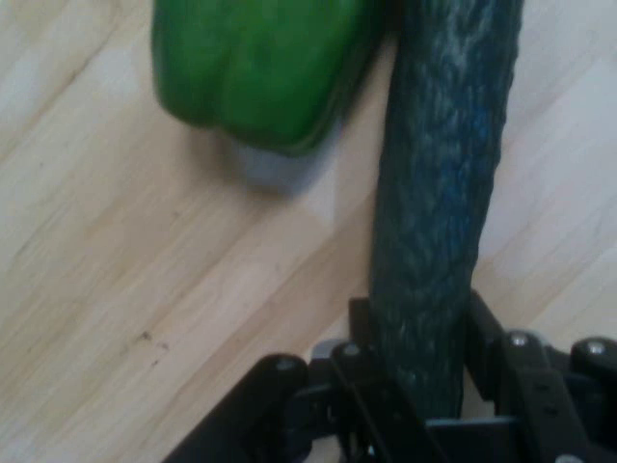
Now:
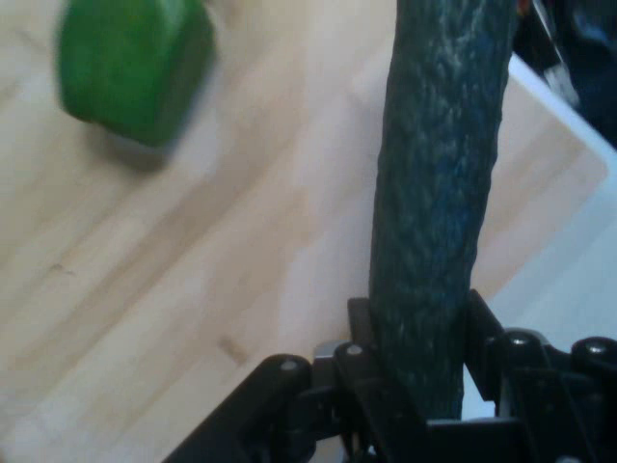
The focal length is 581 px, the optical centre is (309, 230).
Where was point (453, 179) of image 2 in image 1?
moved
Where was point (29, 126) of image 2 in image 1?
[103, 125]
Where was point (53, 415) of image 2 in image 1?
out of view
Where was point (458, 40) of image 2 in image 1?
moved
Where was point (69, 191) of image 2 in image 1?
[162, 223]
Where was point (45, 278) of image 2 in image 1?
[127, 351]
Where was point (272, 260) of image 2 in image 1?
hidden
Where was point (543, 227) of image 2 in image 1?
out of view
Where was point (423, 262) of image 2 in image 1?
moved
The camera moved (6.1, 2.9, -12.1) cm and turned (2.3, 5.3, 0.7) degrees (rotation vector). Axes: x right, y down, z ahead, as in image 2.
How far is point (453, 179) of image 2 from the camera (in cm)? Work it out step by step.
Same point in image 1: it moved, so can't triangulate
Depth: about 15.6 cm
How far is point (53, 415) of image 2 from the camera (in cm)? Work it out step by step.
Same point in image 1: out of view, so can't triangulate
Depth: about 33.3 cm
